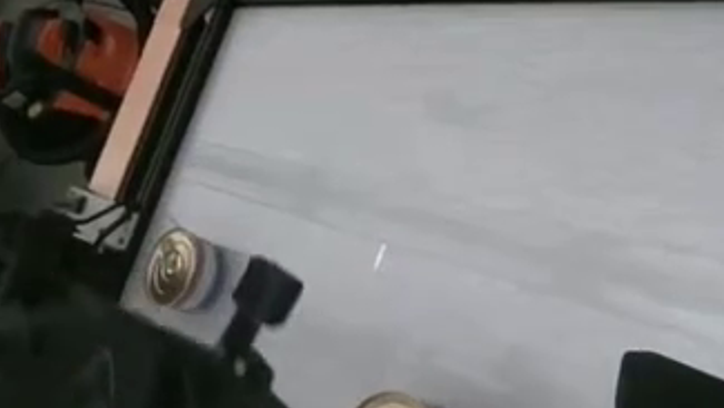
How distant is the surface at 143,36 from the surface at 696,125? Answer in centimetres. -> 216.1 centimetres.
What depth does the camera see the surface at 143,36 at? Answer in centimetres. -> 237.2 centimetres.
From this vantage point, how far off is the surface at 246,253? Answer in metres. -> 0.731 metres.
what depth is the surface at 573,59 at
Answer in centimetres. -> 56.9 centimetres.
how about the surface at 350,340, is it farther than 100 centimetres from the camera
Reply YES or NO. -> NO.
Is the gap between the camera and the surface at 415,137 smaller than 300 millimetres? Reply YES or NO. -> NO.
